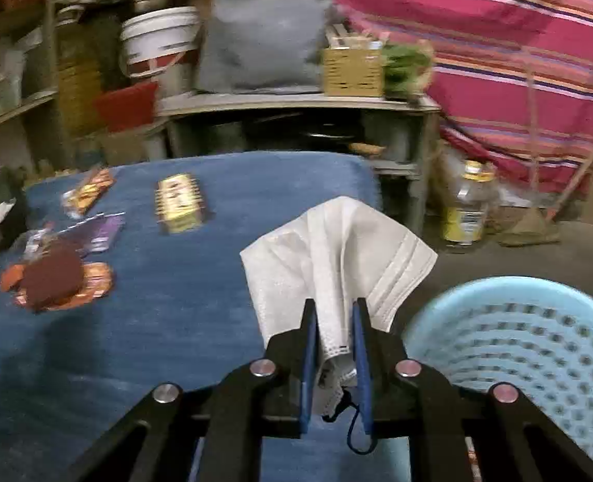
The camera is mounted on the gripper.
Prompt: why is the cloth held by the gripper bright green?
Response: it isn't green, the cloth in the gripper is an off-white colour.

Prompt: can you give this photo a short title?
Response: robot gripper at work in a cluttered room

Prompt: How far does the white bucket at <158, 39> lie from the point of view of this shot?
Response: 85.3 cm

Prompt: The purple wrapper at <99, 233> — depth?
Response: 36.3 cm

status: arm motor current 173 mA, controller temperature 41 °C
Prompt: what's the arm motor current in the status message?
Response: the arm motor current is 173 mA.

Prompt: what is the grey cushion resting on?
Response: a shelf at the back

